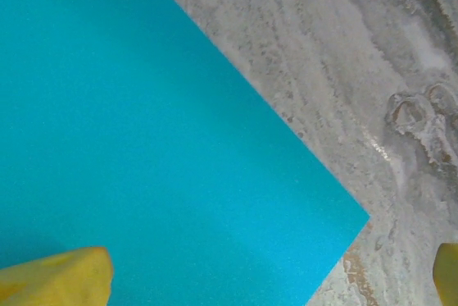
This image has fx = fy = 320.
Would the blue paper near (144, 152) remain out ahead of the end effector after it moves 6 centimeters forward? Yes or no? no
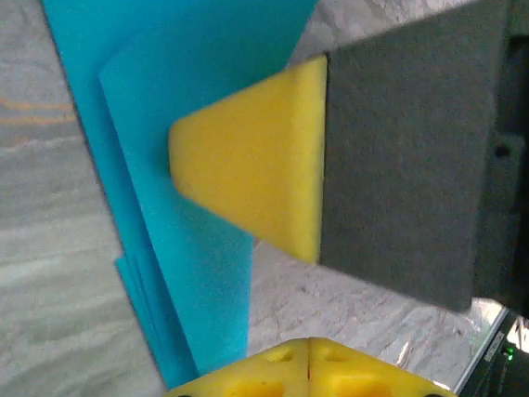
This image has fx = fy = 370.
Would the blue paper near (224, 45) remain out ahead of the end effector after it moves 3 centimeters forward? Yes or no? yes
